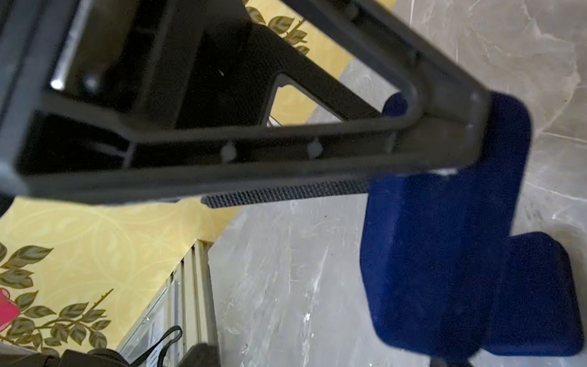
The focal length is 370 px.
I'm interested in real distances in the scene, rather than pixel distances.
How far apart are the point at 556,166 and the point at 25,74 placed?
0.906 feet

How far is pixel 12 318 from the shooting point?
24.91 inches

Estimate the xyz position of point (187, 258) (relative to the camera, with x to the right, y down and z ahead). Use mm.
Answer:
(-173, 114, 638)

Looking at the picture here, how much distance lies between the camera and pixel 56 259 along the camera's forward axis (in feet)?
2.018

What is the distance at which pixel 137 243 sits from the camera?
642mm

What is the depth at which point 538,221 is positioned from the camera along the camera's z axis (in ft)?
0.741

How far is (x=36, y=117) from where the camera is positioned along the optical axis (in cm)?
6.5

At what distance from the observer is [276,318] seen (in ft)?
1.249

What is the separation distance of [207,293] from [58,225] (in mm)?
267

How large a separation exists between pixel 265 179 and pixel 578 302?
204 mm

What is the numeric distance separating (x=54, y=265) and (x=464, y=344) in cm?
68.2

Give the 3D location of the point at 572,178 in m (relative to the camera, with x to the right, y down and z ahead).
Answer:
(0.175, -0.003, 0.221)

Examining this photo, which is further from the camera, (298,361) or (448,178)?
(298,361)

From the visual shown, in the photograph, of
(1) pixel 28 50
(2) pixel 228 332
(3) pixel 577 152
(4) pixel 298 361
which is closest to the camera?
(1) pixel 28 50

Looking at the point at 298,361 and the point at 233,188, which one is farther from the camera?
the point at 298,361

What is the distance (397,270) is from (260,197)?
3.6 centimetres

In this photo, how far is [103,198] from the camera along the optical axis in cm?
7.1

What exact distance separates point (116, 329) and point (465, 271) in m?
0.745

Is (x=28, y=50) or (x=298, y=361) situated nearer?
(x=28, y=50)

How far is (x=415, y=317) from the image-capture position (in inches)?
3.18

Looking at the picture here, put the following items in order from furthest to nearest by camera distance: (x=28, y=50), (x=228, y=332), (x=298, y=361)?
1. (x=228, y=332)
2. (x=298, y=361)
3. (x=28, y=50)

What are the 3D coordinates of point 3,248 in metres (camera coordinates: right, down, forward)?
(-0.428, 0.087, 0.585)

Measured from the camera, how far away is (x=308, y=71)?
136mm
